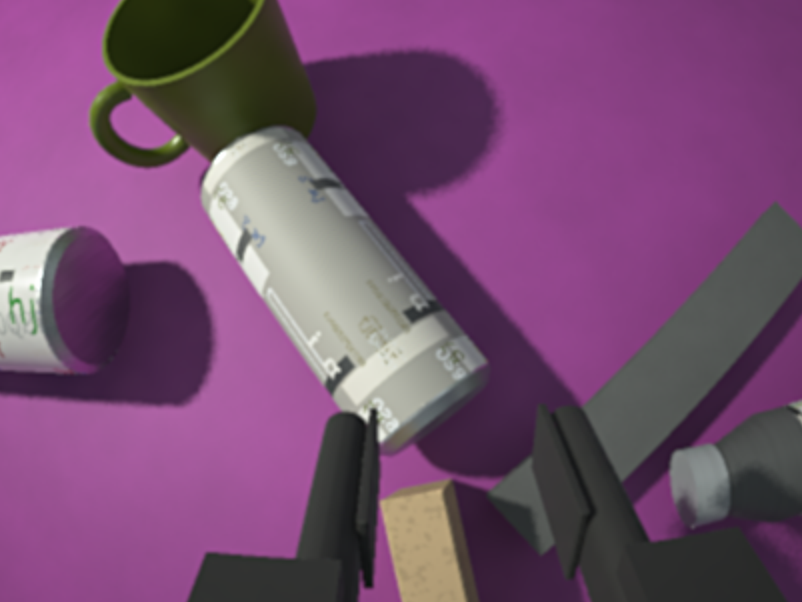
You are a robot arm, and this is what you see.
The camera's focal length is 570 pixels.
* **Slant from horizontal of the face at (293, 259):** 13°
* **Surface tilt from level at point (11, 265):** 15°
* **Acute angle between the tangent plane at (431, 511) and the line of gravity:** 90°
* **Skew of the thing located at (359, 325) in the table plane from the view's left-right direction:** 53°
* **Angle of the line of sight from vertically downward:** 16°
